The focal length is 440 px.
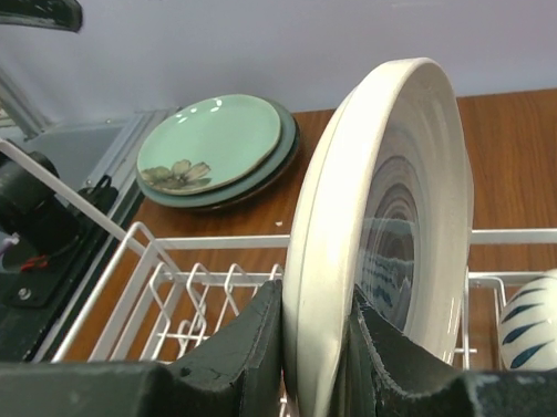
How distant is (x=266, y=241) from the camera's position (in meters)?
0.359

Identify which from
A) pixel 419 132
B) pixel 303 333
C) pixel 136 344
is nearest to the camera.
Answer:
pixel 303 333

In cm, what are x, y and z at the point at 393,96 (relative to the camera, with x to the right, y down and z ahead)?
(3.5, -3.4, 13.1)

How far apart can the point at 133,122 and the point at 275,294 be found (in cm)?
72.8

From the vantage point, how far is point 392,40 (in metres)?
0.589

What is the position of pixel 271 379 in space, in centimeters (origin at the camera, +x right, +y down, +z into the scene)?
(-0.2, 4.2, 10.3)

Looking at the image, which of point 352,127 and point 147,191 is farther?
point 147,191

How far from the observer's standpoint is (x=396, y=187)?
196 millimetres

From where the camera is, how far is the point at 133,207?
62.7cm

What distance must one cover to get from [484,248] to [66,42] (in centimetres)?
69.8

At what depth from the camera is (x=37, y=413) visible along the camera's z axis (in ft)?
0.107

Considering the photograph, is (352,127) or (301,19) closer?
(352,127)

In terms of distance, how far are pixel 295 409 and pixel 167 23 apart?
65.9 centimetres

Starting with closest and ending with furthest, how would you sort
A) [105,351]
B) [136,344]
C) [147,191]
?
[105,351] < [136,344] < [147,191]

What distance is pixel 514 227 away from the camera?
0.417 metres

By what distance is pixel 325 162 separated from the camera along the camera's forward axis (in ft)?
0.405

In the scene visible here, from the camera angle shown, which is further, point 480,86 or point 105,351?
point 480,86

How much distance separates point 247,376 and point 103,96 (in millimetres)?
820

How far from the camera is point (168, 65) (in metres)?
0.718

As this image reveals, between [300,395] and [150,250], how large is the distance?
12.00 inches

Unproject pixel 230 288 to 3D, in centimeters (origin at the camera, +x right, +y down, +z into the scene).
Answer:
(-4.5, 7.6, 41.7)

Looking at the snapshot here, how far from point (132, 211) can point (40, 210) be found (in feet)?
0.376

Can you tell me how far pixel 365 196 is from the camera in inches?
4.49
